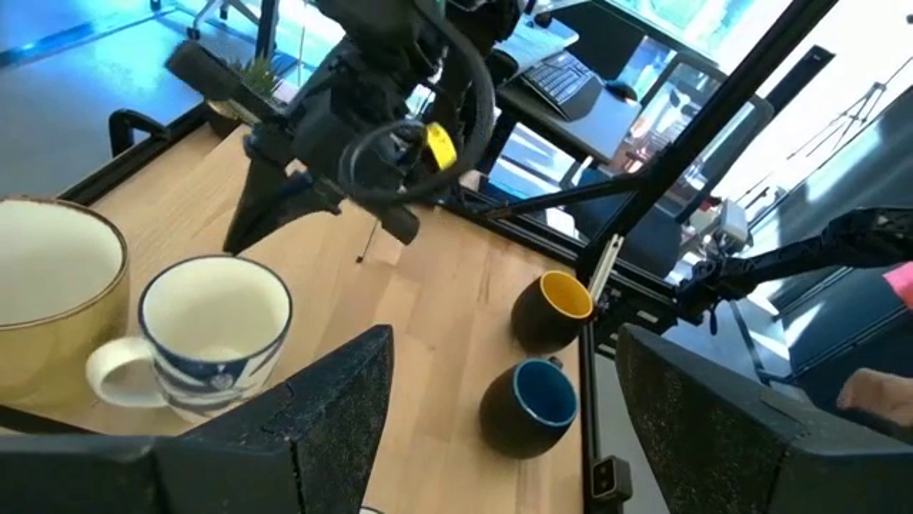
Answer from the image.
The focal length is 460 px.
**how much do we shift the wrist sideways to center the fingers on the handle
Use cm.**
Left 22.9 cm

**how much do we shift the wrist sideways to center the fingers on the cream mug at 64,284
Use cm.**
Left 22.3 cm

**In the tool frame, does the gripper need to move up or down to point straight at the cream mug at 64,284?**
Down

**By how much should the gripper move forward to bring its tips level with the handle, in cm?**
16.5 cm

